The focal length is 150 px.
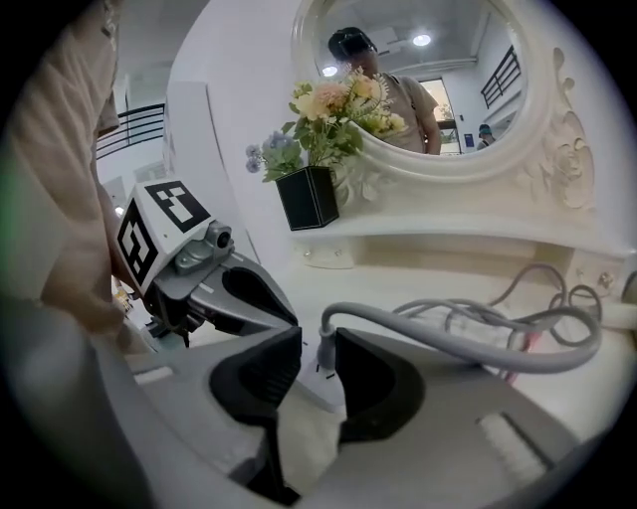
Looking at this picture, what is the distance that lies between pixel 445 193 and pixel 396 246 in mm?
144

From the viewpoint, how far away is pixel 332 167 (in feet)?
1.02

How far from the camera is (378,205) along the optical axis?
314 mm

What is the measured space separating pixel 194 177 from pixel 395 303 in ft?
3.39

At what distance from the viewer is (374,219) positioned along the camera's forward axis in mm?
289

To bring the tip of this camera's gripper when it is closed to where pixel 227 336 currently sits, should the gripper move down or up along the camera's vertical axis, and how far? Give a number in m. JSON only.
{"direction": "down", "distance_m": 0.088}

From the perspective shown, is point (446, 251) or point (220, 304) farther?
point (446, 251)

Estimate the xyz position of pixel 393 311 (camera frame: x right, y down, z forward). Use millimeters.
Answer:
(96, 76, 174)

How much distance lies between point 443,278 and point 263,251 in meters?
0.89

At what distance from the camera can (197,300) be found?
0.10m

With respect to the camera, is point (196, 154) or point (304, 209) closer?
point (304, 209)

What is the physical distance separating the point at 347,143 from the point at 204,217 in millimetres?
243

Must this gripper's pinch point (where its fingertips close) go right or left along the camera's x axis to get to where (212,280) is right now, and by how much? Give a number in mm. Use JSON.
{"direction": "left", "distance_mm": 91}

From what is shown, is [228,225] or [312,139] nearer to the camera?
[312,139]

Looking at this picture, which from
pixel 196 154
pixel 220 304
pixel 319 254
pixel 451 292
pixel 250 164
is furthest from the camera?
pixel 196 154

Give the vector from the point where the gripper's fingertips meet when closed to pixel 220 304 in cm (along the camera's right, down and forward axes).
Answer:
(-7.6, -0.9, 0.3)

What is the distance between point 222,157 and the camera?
0.73 meters

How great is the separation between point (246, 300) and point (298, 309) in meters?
0.12

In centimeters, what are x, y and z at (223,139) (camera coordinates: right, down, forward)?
(-54.1, -64.3, 64.5)

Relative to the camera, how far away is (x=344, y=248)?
0.944 feet

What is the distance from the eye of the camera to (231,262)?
0.504 feet

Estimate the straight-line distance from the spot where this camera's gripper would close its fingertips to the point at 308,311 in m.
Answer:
0.12

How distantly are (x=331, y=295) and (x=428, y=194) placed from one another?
26.4cm

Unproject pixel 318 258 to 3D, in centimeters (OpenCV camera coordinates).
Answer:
(-0.2, 1.3, 32.6)

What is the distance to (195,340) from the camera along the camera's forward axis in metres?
0.21

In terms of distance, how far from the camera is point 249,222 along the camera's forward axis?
852mm

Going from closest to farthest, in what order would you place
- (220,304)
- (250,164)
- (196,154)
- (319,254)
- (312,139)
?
(220,304), (312,139), (319,254), (250,164), (196,154)
